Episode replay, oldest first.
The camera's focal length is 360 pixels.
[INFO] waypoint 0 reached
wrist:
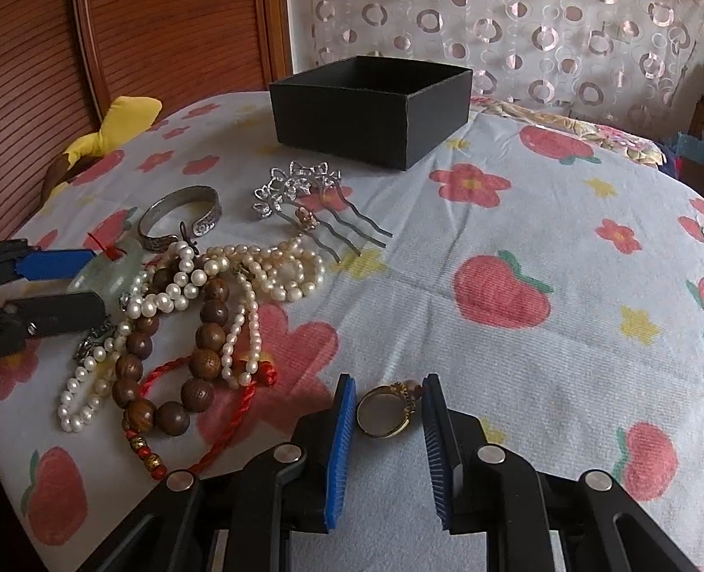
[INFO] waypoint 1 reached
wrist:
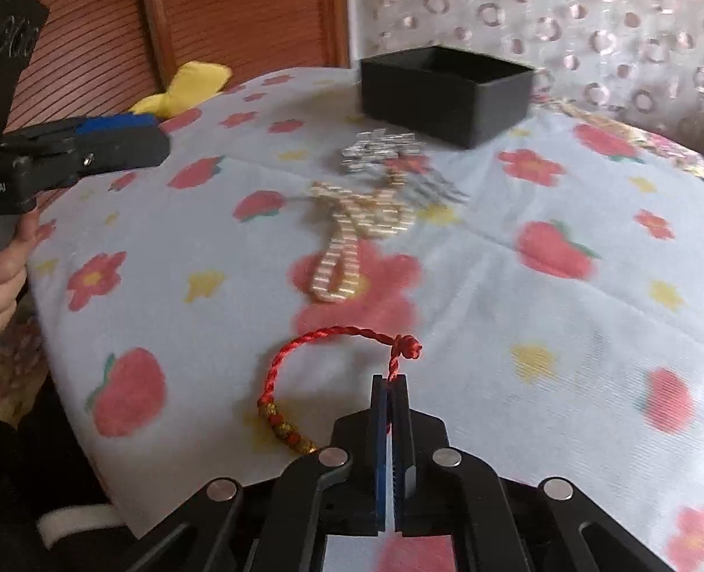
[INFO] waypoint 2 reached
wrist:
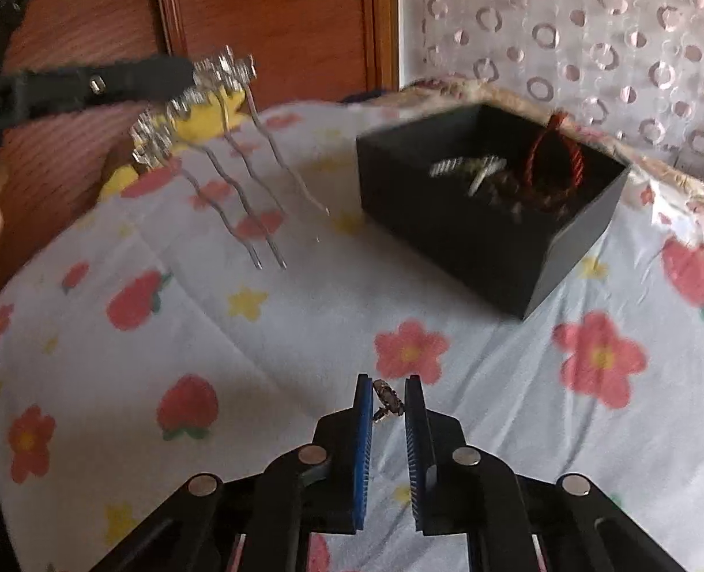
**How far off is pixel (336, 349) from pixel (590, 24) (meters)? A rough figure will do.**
1.96 metres

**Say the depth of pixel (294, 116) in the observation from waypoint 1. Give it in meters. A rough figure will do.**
0.33 metres

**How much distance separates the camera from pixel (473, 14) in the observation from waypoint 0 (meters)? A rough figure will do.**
1.40 metres

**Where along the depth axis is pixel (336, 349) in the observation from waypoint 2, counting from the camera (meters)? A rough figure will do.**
0.16 metres

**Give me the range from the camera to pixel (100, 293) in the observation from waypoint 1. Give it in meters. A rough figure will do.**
0.19 metres

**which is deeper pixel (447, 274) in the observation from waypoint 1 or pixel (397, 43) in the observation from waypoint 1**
pixel (397, 43) in the observation from waypoint 1

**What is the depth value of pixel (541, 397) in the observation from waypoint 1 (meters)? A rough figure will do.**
0.12 metres

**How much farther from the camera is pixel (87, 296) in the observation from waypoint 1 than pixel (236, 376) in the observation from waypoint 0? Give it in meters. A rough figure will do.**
0.06 metres

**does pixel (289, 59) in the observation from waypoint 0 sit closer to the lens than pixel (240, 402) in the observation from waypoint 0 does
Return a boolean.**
false

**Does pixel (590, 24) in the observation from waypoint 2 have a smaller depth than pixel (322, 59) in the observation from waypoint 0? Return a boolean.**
true

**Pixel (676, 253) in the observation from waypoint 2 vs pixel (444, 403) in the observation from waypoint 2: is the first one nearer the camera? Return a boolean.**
false

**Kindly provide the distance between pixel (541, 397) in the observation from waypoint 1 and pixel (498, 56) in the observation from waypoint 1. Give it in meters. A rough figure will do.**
2.12 metres

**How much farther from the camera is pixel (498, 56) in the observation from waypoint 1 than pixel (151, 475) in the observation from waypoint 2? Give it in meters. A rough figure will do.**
1.46 metres

